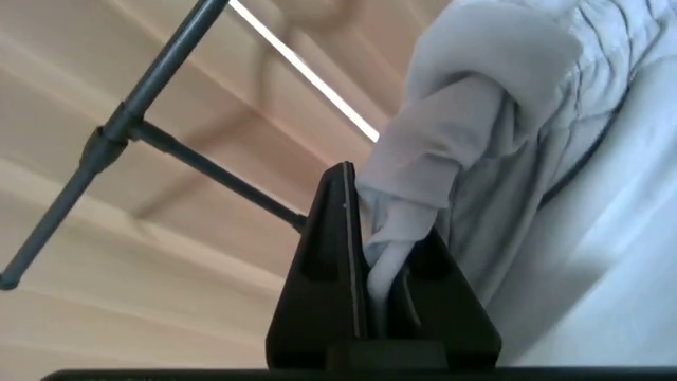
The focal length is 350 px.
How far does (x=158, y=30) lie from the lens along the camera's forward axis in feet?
1.634

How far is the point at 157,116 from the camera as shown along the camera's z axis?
1.737ft

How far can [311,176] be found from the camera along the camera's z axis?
2.335 feet
